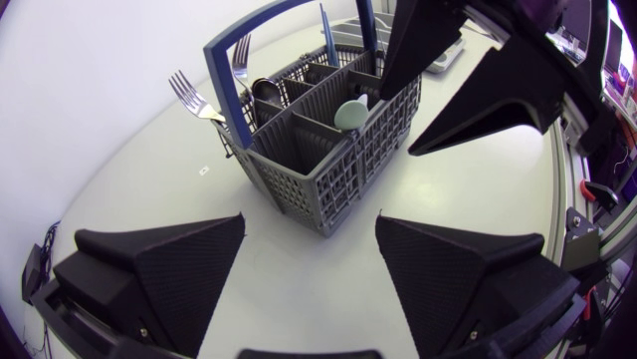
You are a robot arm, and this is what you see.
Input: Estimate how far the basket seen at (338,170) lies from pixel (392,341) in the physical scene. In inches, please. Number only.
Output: 6.8
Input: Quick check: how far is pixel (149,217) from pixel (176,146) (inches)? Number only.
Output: 6.8
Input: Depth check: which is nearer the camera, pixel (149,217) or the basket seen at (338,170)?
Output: basket seen at (338,170)
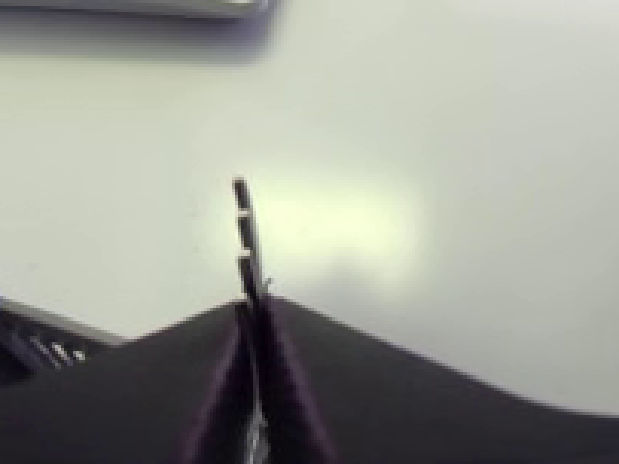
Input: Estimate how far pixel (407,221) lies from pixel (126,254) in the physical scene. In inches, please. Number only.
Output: 5.2
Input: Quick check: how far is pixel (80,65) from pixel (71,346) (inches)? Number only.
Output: 9.7
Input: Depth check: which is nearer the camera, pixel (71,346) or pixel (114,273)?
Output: pixel (71,346)
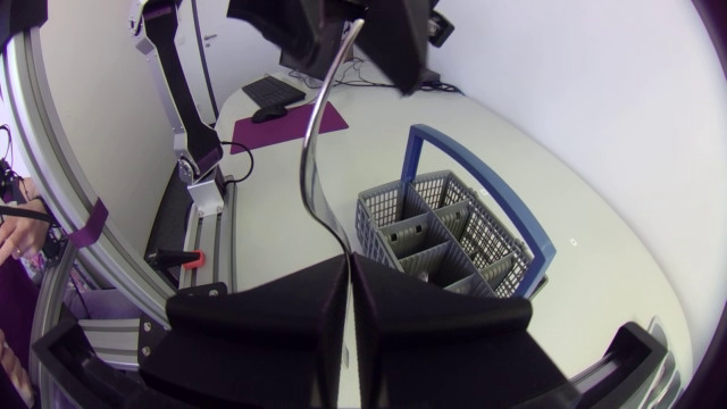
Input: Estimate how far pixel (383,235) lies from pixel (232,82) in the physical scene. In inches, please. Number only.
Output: 107.3
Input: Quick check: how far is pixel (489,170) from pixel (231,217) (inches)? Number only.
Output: 16.6
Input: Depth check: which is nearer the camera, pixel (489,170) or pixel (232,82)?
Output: pixel (489,170)
